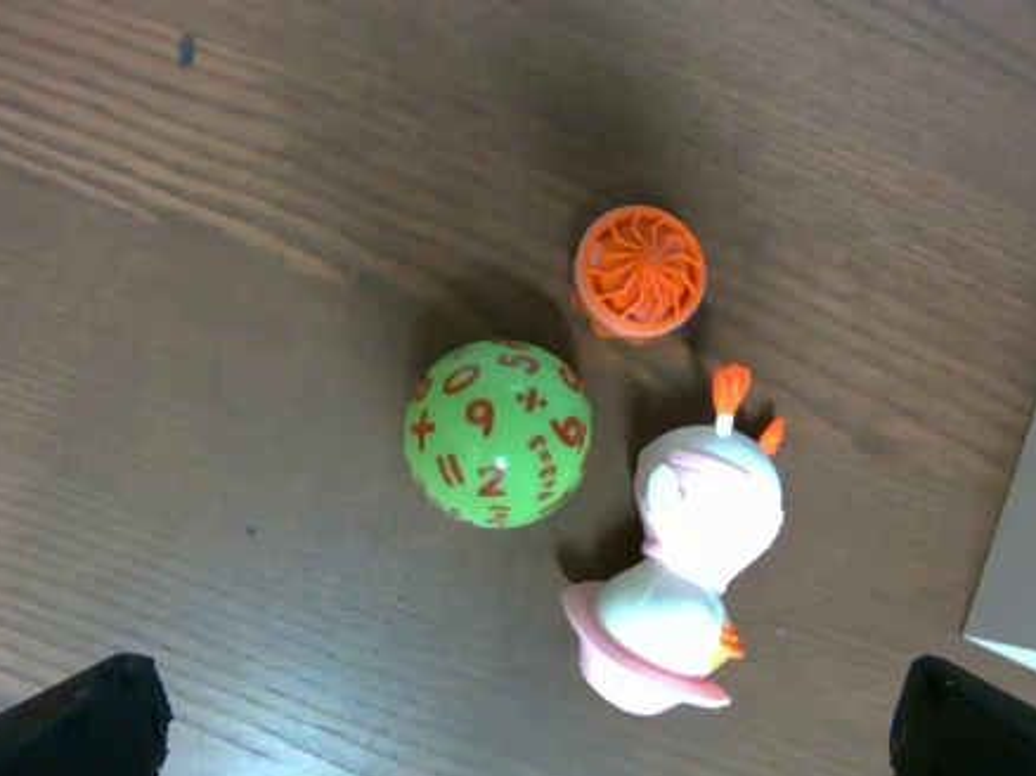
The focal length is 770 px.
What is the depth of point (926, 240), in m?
0.342
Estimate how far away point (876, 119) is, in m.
0.346
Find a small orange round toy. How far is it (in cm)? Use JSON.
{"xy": [639, 261], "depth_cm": 29.6}
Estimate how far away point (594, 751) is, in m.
0.297
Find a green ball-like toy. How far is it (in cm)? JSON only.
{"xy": [497, 412], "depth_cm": 24.2}
